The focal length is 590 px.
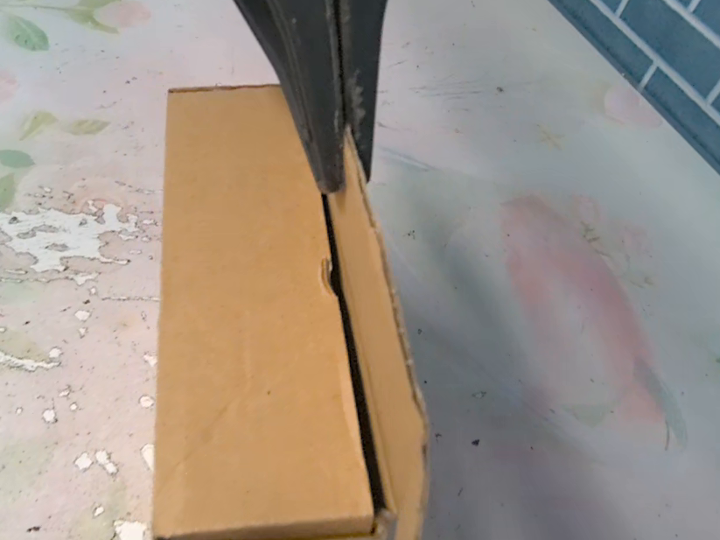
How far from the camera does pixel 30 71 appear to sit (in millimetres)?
425

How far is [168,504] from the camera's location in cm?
11.8

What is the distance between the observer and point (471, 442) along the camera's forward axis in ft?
1.064

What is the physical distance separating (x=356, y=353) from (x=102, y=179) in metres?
0.295

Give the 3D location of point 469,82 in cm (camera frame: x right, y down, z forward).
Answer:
(8.8, -14.5, 51.9)

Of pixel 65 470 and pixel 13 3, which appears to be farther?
pixel 13 3

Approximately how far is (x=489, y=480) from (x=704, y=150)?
0.380 meters

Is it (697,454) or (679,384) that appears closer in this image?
(697,454)

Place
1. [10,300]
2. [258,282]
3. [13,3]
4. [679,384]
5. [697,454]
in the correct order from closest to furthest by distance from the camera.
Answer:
[258,282] → [10,300] → [697,454] → [679,384] → [13,3]

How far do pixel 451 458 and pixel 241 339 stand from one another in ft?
0.675

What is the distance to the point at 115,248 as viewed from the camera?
346 millimetres

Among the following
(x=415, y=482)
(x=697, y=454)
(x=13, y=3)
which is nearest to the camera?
(x=415, y=482)

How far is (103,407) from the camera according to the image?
0.288 meters

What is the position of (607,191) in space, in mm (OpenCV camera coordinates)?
(179, -53, 470)

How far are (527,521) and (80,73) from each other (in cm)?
41.3

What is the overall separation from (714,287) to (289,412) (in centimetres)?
39.2

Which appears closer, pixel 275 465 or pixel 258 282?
pixel 275 465

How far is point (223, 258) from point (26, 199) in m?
0.271

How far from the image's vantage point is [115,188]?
375 mm

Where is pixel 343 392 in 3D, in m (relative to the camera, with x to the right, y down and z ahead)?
(-0.004, 0.027, 0.135)

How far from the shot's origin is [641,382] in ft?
1.221

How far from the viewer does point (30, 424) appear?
27.5cm

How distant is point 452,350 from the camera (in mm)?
357
